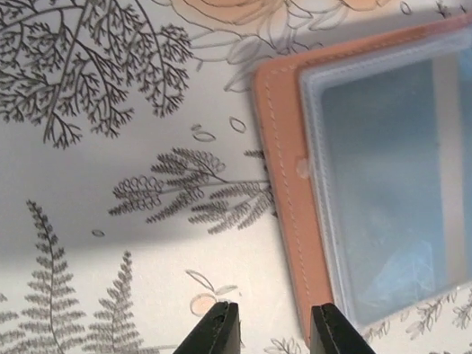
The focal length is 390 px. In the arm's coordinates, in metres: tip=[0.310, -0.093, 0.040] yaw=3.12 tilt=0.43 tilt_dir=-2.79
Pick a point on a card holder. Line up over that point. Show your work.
Card holder: at (435, 123)
Where the gripper would land: (236, 263)
Error right in the image: about 0.073 m
Error up in the image: about 0.041 m
Image right, in the arm's axes = (cos(yaw), sin(yaw)) = (cos(3.12), sin(3.12)) = (-1.000, 0.022)
Image up, in the arm's axes = (-sin(yaw), cos(yaw)) = (-0.022, -1.000)
Move = error right * image right + error up * image up = 0.073 * (-1.000, 0.022) + 0.041 * (-0.022, -1.000) = (-0.074, -0.039) m
New position = tip + move = (0.310, -0.093) + (-0.074, -0.039) = (0.236, -0.132) m
Length of the move = sqrt((-0.074)^2 + (-0.039)^2) = 0.084 m
Lined up before the move (within 0.02 m)? 0.084 >= 0.02, so no
